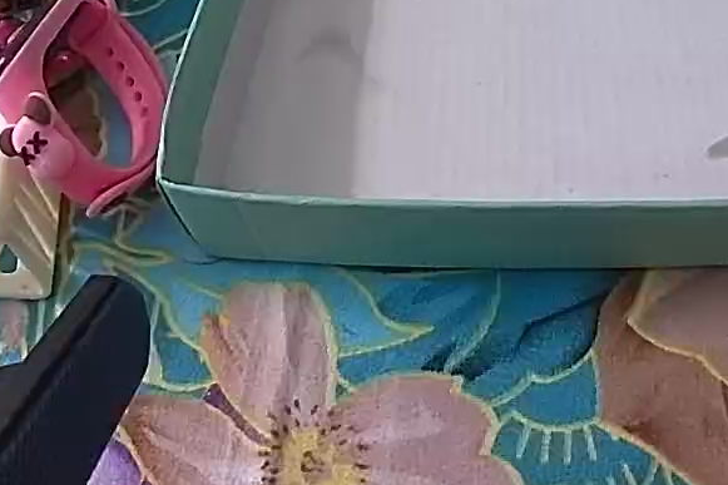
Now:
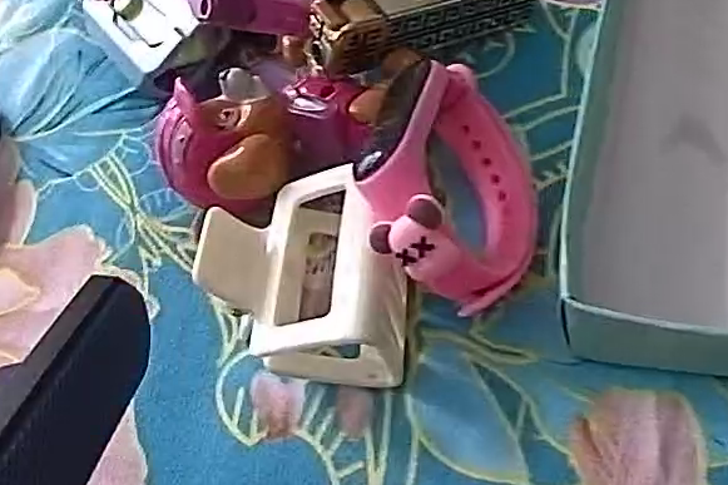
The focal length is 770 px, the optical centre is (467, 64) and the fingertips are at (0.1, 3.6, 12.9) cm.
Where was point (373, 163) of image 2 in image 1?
out of view
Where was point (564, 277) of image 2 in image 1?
[166, 163]
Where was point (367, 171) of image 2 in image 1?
out of view
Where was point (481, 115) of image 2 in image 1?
[121, 37]
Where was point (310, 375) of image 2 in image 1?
out of view
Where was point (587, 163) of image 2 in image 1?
[206, 66]
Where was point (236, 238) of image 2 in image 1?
out of view
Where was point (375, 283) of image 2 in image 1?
[5, 187]
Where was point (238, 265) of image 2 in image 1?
out of view
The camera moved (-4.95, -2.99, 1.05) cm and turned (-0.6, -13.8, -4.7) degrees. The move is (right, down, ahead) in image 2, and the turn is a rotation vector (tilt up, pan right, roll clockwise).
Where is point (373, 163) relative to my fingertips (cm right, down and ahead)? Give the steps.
Match in image 1: out of view, so can't triangulate
Depth by eye ≈ 17.1 cm
Right of the camera = (x − centre x) × depth / focal length = (373 − 467) × 17.1 / 770 = -2.1 cm
Down from the camera = (y − centre y) × depth / focal length = (163 − 64) × 17.1 / 770 = 2.2 cm
From the fingertips = (right, down, depth) − fingertips = (-2.1, 2.2, 17.1) − (0.1, 3.6, 12.9) = (-2.2, -1.4, 4.2) cm
Between the fingers? no
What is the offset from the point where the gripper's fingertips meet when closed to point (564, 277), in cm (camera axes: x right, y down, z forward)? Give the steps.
Match in image 1: (166, 163)
Lens distortion: too large to triangulate
Depth by eye ≈ 15.9 cm
Right of the camera ≈ 2.1 cm
Down from the camera ≈ 4.6 cm
From the fingertips = (right, down, depth) − fingertips = (2.1, 4.6, 15.9) − (0.1, 3.6, 12.9) = (2.0, 1.0, 3.0) cm
Between the fingers? no
